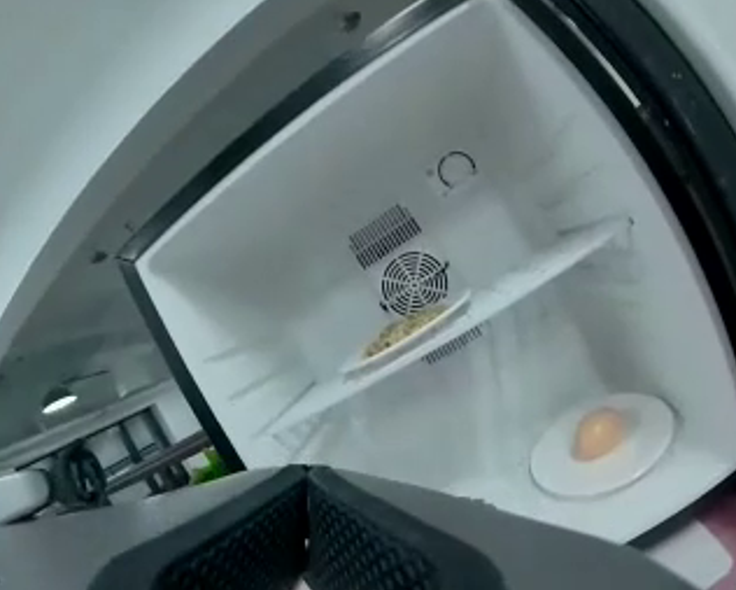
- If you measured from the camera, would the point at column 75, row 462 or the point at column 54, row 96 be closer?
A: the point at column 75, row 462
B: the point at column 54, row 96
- A
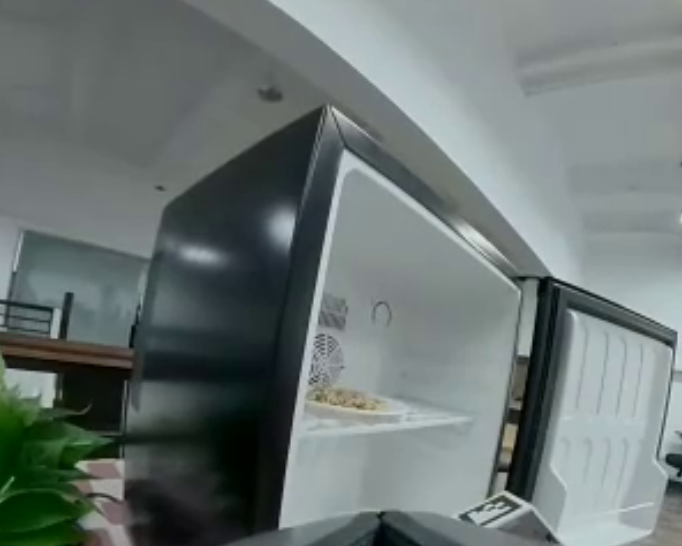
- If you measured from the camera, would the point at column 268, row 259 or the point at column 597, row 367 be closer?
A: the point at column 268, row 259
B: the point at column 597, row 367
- A
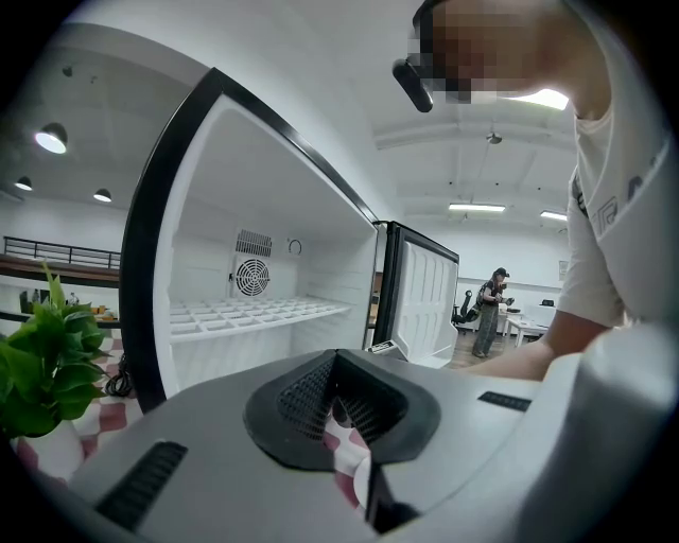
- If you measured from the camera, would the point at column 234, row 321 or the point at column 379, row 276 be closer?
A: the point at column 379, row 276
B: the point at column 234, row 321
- B
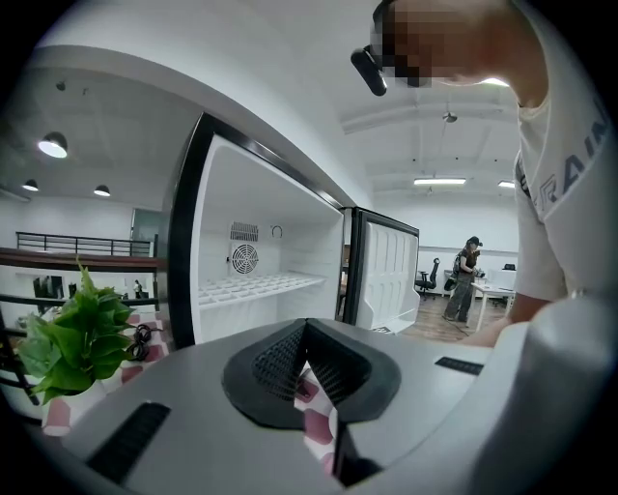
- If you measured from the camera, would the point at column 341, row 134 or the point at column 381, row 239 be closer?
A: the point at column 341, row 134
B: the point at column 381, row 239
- B
